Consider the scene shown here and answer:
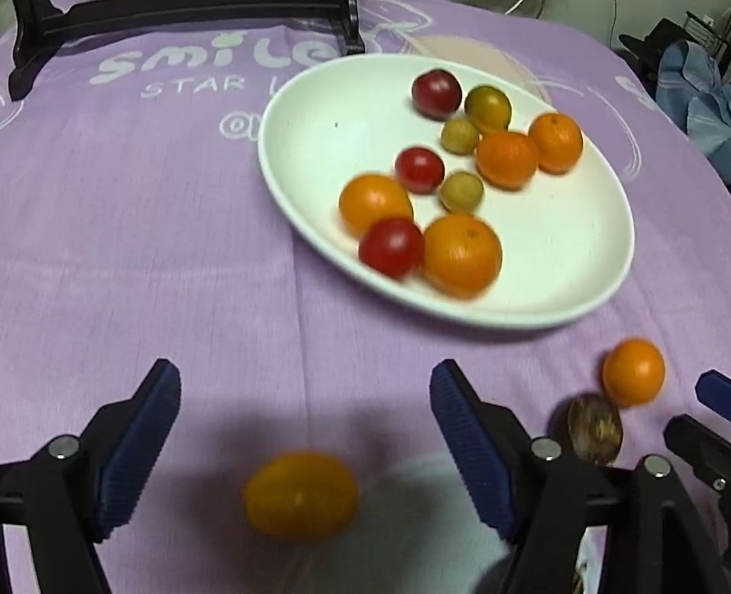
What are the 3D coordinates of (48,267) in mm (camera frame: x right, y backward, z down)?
(-175, -185, -12)

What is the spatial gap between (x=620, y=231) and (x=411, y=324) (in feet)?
0.529

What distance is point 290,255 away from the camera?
0.718ft

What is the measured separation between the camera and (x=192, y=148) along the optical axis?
0.250 m

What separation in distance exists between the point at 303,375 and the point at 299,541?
76 mm

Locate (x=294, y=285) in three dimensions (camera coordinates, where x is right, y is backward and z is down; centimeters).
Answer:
(-3.6, -21.0, -0.6)

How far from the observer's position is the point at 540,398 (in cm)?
20.3

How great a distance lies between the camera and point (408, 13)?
16.57 inches

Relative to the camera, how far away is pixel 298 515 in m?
0.131

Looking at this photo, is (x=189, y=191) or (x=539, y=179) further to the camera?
(x=539, y=179)

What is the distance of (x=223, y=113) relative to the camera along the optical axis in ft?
0.893

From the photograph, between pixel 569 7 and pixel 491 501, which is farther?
pixel 569 7

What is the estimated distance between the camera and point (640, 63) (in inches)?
35.40

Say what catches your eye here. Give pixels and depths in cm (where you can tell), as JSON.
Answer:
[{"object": "large white plate", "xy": [338, 114], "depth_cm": 28.7}, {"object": "blurred yellow-orange fruit", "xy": [299, 496], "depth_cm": 13.3}, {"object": "brown fruit", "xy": [590, 429], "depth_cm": 17.5}, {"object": "blue cloth", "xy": [727, 114]}, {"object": "loose orange", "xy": [633, 372], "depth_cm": 18.8}, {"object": "purple cloth", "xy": [65, 230], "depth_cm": 19.9}]

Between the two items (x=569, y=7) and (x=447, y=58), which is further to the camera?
(x=569, y=7)

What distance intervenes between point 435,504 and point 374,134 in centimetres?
24.1

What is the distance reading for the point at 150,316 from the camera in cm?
18.6

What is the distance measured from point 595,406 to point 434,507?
0.302 feet
